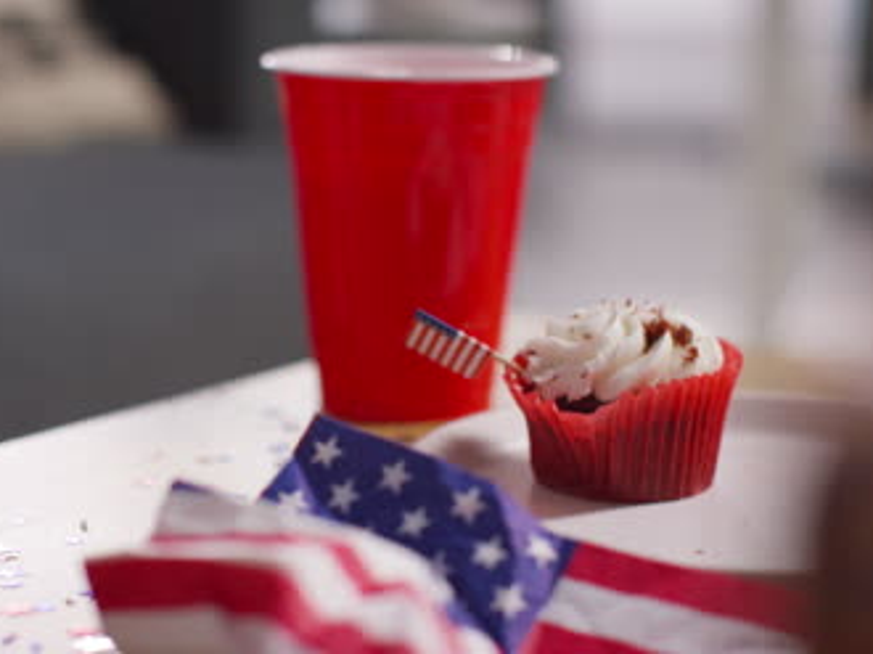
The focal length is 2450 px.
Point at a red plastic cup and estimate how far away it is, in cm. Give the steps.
Location: (406, 210)
Endpoints: (390, 422), (419, 46)
Apparent size = sqrt((419 - 390)**2 + (422 - 46)**2) = 377 px
Actual size ~ 12.1 cm
Distance from the camera = focal length * actual size / apparent size = 2450 * 12.1 / 377 = 78.6 cm
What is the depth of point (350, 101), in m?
0.771
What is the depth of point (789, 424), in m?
0.780
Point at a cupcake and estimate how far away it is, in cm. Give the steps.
Location: (625, 401)
Endpoints: (514, 398), (728, 401)
Apparent size = sqrt((728 - 514)**2 + (401 - 398)**2) = 214 px
Actual size ~ 6.2 cm
Distance from the camera = focal length * actual size / apparent size = 2450 * 6.2 / 214 = 71.0 cm
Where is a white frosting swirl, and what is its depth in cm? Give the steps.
Location: (617, 350)
Endpoints: (527, 361), (718, 340)
Apparent size = sqrt((718 - 527)**2 + (361 - 340)**2) = 192 px
Actual size ~ 5.6 cm
Distance from the camera = focal length * actual size / apparent size = 2450 * 5.6 / 192 = 71.5 cm
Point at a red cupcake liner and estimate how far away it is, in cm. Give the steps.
Location: (633, 438)
Endpoints: (533, 454), (723, 422)
Apparent size = sqrt((723 - 533)**2 + (454 - 422)**2) = 193 px
Actual size ~ 5.6 cm
Distance from the camera = focal length * actual size / apparent size = 2450 * 5.6 / 193 = 71.1 cm
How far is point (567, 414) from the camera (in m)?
0.704
